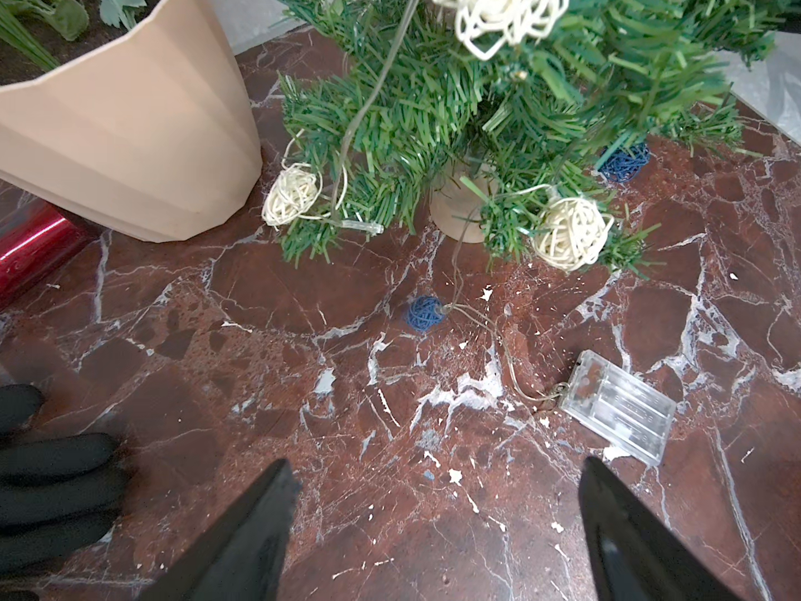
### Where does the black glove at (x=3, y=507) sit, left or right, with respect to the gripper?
Left

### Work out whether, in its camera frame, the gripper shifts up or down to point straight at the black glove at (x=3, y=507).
Down

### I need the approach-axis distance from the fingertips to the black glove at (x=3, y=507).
9.0 centimeters

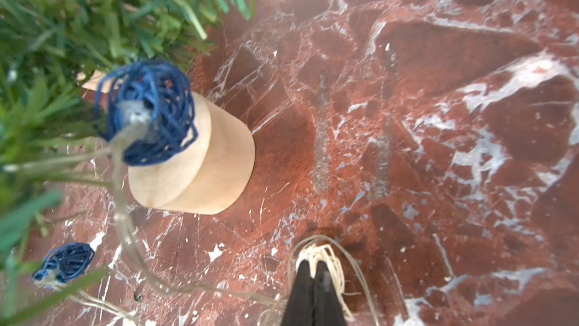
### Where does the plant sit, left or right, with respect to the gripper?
Left

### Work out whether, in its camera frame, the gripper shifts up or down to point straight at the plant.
Up

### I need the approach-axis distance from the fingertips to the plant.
1.7 centimeters

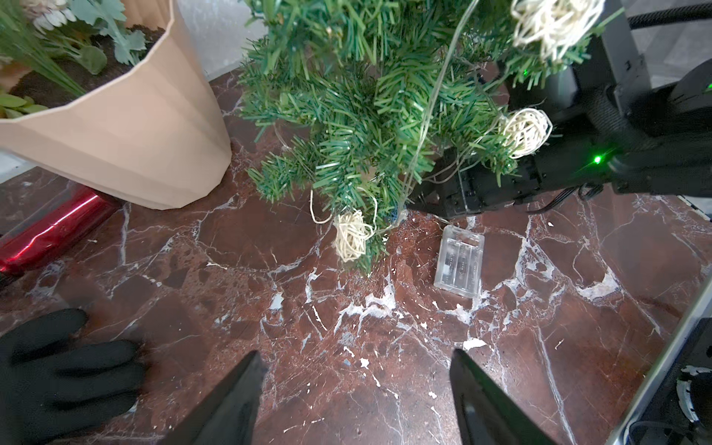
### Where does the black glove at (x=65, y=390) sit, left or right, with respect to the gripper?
Left

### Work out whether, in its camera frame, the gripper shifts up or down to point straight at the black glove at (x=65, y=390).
Down

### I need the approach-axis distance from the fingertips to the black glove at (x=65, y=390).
8.7 centimeters

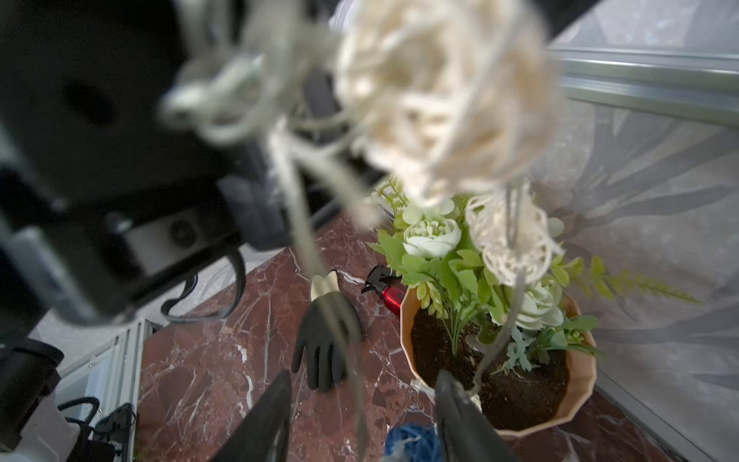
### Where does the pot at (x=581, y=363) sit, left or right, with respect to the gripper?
Right

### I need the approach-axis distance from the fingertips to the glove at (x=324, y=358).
27.6 centimeters

